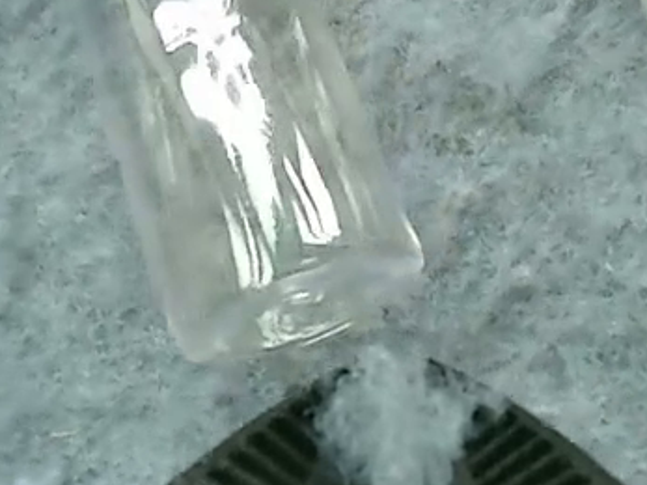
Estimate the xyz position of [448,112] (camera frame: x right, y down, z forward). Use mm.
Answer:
(23, -24, 157)

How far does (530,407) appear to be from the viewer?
141 mm

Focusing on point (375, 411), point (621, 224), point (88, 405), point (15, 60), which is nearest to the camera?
point (375, 411)

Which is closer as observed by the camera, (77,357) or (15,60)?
(77,357)

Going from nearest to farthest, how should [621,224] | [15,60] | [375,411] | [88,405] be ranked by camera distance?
[375,411] < [621,224] < [88,405] < [15,60]

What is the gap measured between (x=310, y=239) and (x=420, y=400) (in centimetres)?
3.1

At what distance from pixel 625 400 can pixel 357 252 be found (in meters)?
0.052

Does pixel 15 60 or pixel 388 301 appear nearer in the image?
pixel 388 301

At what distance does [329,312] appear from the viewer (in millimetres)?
150

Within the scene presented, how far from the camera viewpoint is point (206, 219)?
0.471 ft

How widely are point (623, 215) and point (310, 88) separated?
5.9cm

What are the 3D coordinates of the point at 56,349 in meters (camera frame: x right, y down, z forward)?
(-0.052, 0.021, 0.173)

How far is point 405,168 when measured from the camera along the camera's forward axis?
15.7 centimetres

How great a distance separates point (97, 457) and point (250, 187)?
6.4 centimetres

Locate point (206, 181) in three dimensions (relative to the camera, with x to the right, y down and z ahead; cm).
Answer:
(-1.9, -1.0, 14.4)

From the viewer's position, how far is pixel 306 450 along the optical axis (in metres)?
0.115

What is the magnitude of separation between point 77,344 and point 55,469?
24 mm

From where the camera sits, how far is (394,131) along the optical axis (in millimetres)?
160

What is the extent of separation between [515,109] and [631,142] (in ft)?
0.072

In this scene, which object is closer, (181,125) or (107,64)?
(181,125)

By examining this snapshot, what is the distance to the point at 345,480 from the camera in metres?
0.116

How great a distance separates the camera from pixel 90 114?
18.2cm

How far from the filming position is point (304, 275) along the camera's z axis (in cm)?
13.1
